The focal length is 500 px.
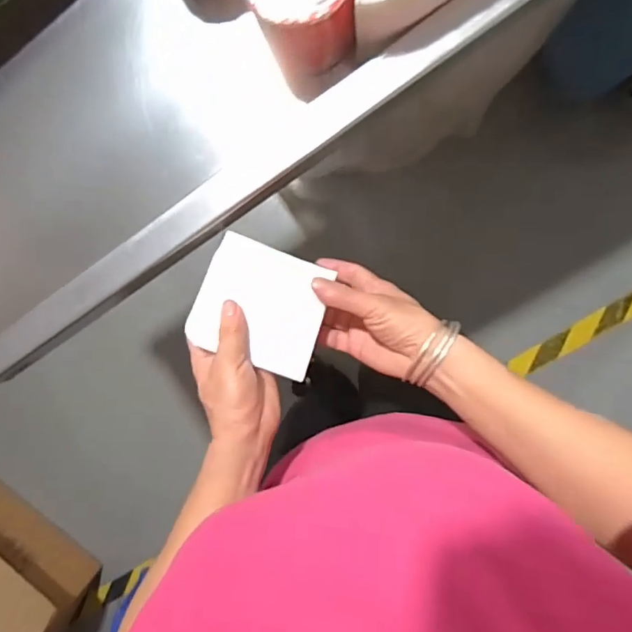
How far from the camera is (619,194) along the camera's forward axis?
141.3cm

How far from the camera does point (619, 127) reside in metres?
1.291

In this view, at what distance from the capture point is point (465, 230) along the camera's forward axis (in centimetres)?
152.7

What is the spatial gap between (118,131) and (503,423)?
1.721ft

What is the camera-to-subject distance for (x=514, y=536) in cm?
22.5

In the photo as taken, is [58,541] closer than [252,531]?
No

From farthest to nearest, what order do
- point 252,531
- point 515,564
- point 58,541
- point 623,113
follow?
point 58,541
point 623,113
point 252,531
point 515,564

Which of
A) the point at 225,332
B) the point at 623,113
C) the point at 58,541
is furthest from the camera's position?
the point at 58,541

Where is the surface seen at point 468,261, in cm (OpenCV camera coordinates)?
(44.8, -16.6, 156.9)

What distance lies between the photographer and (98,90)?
1.770ft

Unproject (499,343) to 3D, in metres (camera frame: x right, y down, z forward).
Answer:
(0.566, 0.085, 1.664)

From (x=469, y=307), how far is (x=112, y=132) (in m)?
1.268

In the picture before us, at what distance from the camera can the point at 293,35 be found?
1.190ft

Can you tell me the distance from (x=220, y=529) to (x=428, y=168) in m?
1.302

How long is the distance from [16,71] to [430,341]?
0.486 meters

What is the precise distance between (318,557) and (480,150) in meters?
1.323

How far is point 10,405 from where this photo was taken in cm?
139.8

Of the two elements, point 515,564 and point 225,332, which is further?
point 225,332

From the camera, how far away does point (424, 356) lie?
0.422 meters

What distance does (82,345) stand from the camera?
1.516m

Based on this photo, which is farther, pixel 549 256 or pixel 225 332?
pixel 549 256

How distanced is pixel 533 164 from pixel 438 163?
0.236 metres

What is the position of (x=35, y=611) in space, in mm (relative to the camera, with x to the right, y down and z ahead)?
(-922, 965, 1565)
